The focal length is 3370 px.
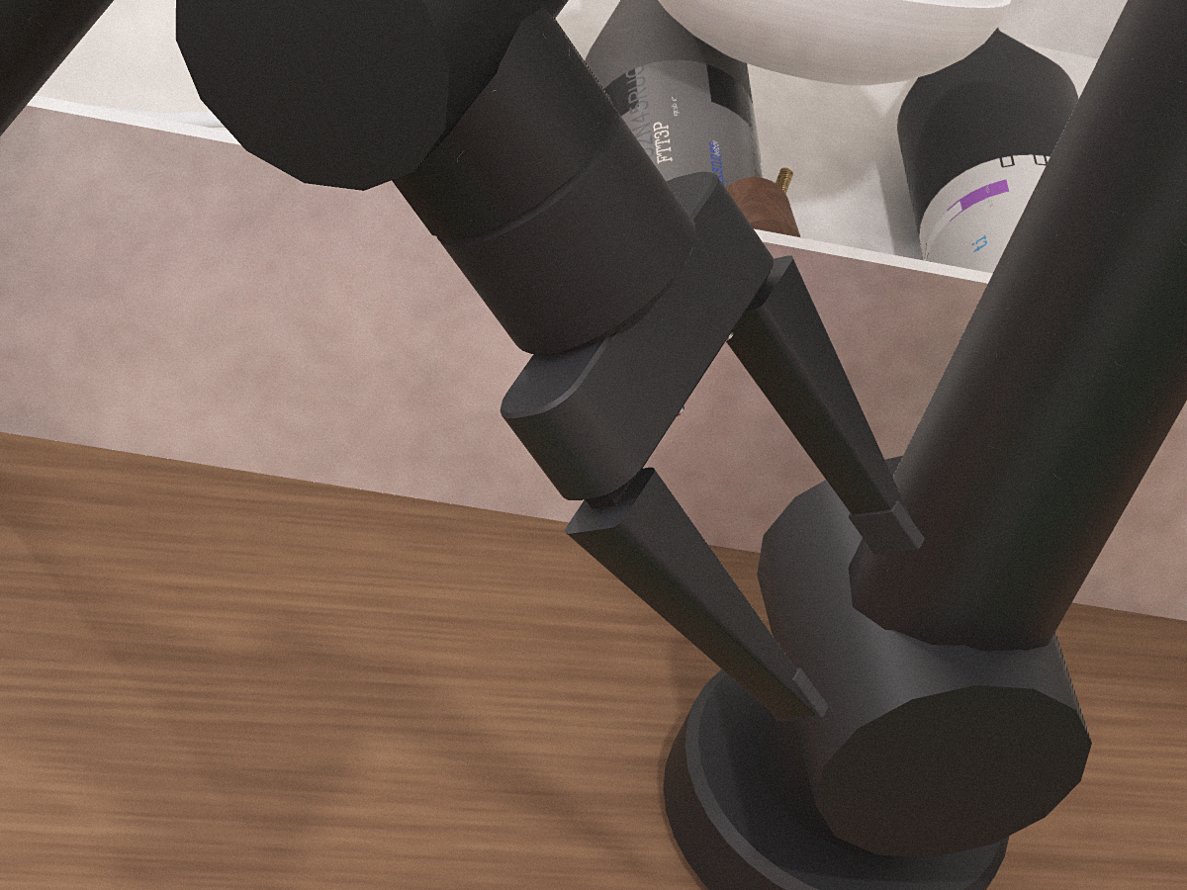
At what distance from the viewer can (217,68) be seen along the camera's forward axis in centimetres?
94.4

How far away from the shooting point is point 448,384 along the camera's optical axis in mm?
1345

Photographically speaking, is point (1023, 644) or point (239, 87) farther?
point (1023, 644)

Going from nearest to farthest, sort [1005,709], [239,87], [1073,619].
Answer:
[239,87], [1005,709], [1073,619]

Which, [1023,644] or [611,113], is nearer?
[611,113]

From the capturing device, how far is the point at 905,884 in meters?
1.278

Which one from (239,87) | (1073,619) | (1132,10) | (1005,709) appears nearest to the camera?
(239,87)

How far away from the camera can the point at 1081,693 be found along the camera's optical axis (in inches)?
56.36

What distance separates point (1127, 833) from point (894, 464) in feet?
0.732

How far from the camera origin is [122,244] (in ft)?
4.194

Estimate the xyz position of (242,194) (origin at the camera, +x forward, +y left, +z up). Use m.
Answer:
(1.264, 0.132, 0.094)

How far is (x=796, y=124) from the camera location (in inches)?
64.70

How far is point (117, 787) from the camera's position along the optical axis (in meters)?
1.241

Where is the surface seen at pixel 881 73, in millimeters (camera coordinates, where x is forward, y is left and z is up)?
(1443, -124, 159)

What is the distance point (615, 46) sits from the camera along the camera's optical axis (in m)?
1.515

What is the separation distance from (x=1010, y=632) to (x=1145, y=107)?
9.10 inches

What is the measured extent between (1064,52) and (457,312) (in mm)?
554

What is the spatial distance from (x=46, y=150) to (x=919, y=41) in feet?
1.280

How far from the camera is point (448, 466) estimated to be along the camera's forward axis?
1379 mm

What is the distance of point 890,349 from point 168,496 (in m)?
0.295

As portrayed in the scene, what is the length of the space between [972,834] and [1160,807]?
172mm

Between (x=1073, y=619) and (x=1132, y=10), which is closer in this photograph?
(x=1132, y=10)

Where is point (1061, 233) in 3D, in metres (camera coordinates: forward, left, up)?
(1.088, -0.151, 0.068)
